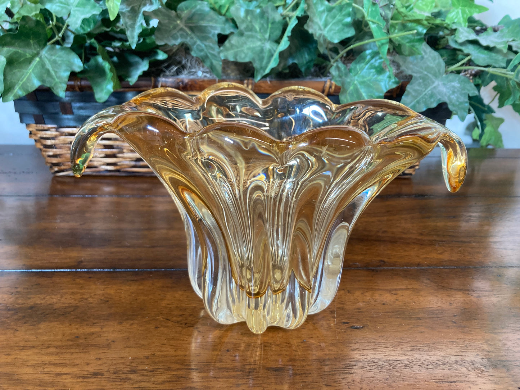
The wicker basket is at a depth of 0.570 m.
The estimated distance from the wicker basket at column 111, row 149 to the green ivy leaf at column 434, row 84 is 0.312 m.
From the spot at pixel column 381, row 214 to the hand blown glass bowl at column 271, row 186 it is 0.217 m.
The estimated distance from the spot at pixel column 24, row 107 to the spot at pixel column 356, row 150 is 0.352 m.
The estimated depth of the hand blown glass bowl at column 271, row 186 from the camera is 0.334 m.
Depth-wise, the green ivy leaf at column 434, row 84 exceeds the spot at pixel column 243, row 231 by 0.181 m.
